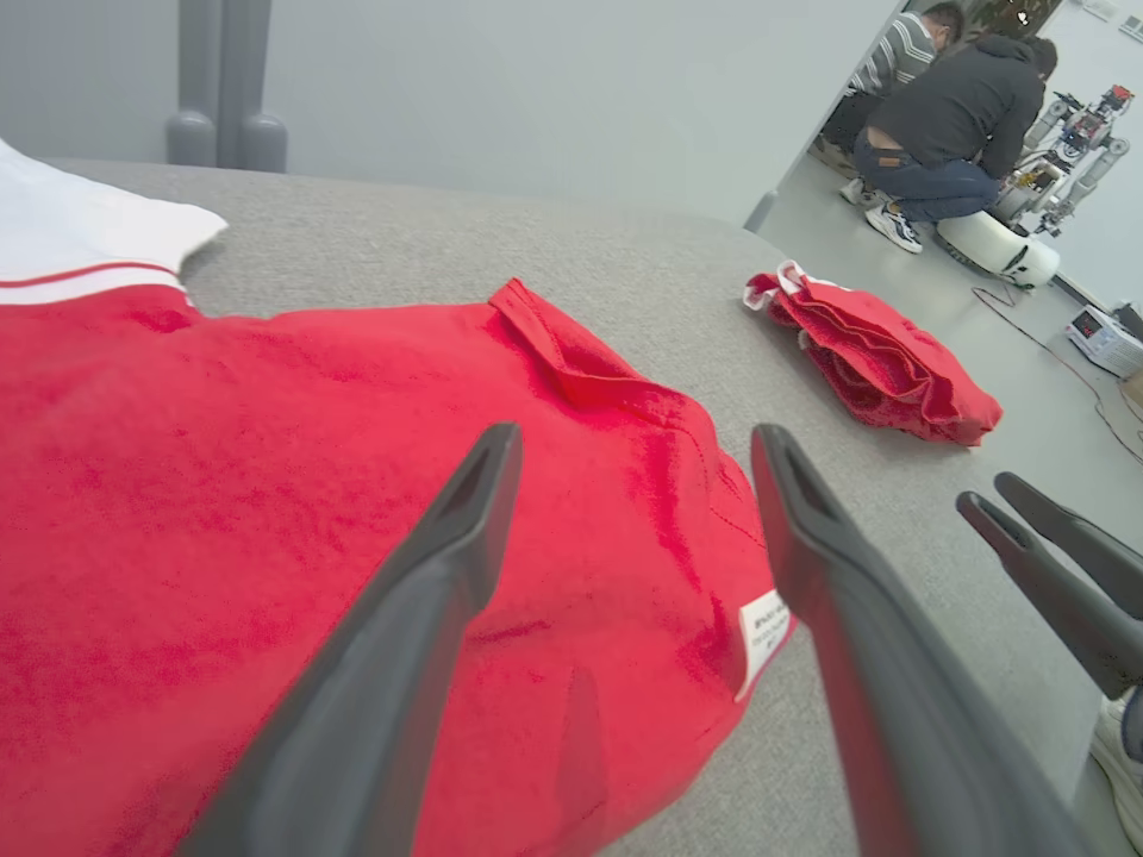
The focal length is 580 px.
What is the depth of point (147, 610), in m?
0.12
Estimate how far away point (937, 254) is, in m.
2.52
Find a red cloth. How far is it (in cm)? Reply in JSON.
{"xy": [155, 477], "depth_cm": 12.9}
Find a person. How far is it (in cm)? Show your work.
Position in the image: (953, 107)
Endpoints: (919, 76), (999, 189)
Size in the image = sqrt((999 - 919)^2 + (189 - 76)^2) = 138 px
True size: about 52.6 cm
Distance from the camera = focal length * true size / size in the image = 580 * 52.6 / 138 = 221.1 cm
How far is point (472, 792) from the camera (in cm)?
12.5
